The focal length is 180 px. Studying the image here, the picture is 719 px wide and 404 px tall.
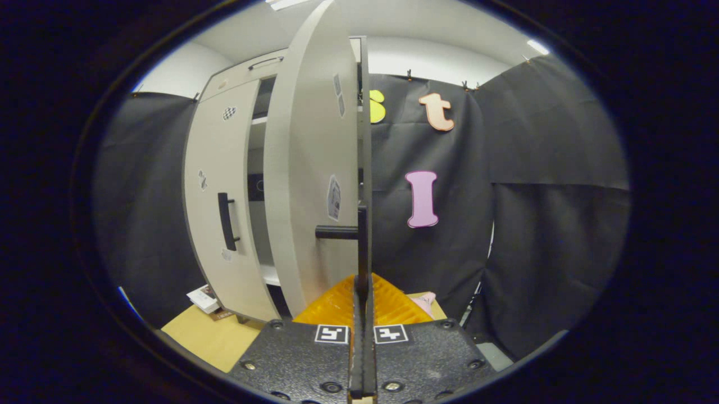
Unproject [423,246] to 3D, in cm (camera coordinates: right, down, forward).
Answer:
(34.7, 25.1, 92.6)

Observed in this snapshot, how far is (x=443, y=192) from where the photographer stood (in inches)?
35.18

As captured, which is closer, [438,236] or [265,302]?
[265,302]

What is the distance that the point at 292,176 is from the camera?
115 millimetres

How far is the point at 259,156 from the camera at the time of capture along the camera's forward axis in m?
0.62

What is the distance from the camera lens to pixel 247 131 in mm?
318

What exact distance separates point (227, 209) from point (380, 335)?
0.38 m

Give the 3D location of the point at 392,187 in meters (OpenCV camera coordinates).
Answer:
(0.160, -0.108, 0.867)

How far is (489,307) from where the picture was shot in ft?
2.55

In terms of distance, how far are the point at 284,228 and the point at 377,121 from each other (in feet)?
2.96

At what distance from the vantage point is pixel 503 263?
76.0cm

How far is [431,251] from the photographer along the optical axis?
36.87 inches

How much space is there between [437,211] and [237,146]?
36.71 inches

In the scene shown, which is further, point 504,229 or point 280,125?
point 504,229

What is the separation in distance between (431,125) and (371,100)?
36.8 cm

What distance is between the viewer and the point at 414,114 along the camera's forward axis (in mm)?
846

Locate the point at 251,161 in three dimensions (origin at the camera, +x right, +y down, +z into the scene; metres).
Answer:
(-0.449, -0.209, 0.623)

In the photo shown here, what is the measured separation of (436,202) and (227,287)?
1.00 meters

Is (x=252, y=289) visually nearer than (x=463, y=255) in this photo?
Yes

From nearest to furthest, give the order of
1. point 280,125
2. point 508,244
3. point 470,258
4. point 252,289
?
point 280,125 → point 252,289 → point 508,244 → point 470,258

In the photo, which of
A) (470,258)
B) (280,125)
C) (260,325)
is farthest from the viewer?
(470,258)

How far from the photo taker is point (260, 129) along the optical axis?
1.236ft

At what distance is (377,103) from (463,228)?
0.94m
